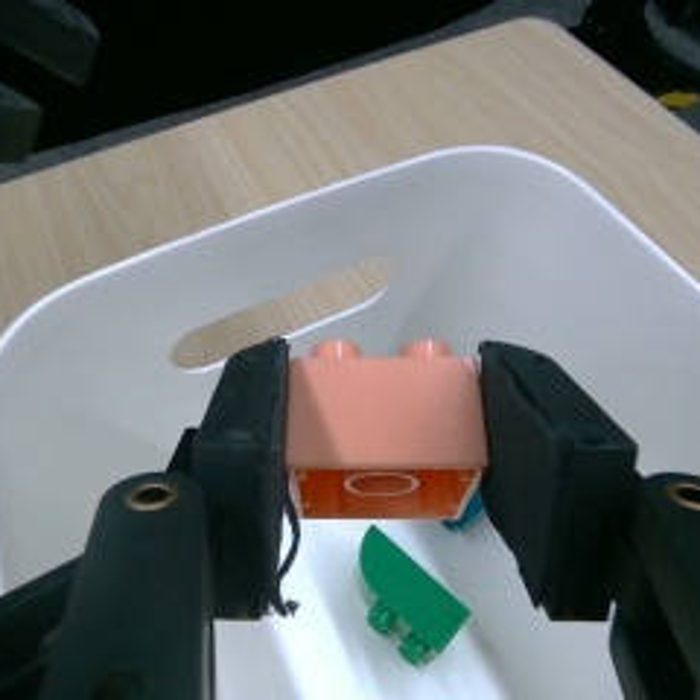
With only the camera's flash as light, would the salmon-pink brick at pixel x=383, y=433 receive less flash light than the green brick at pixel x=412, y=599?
no
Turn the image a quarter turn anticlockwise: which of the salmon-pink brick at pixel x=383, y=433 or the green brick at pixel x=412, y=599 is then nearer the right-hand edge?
the green brick
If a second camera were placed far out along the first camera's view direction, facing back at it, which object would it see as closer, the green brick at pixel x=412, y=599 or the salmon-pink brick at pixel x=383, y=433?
the green brick
